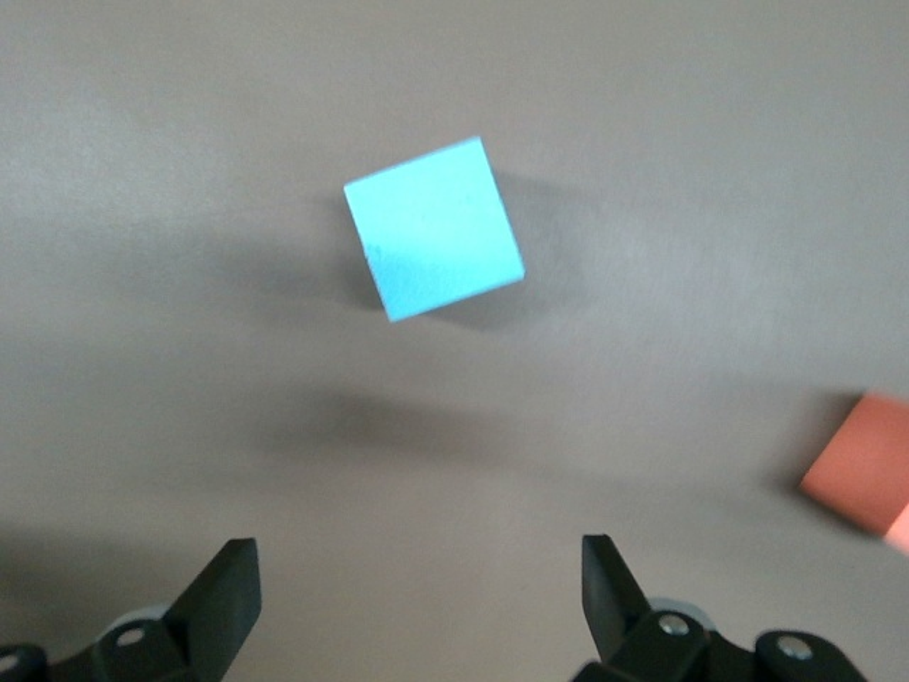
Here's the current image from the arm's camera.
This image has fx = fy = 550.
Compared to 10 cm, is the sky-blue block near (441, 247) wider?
No.
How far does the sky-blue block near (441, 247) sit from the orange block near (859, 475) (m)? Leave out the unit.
0.226
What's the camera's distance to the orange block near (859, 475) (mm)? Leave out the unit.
260
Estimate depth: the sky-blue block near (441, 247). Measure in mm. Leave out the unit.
224
